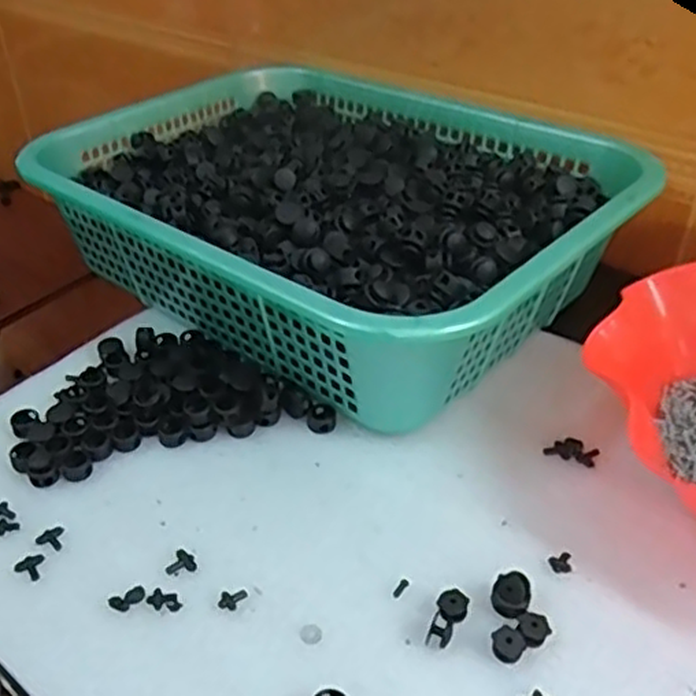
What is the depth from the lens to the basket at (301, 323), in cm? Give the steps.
Edge pixels: (14, 164), (580, 295)
Real size parallel to the image plane ≈ 42.4 cm
Size in pixels = √((580 - 14)² + (295 - 164)²) = 581 px
Focal length ≈ 770 px
Distance = focal length · real size / size in pixels = 770 · 42.4 / 581 = 56.2 cm
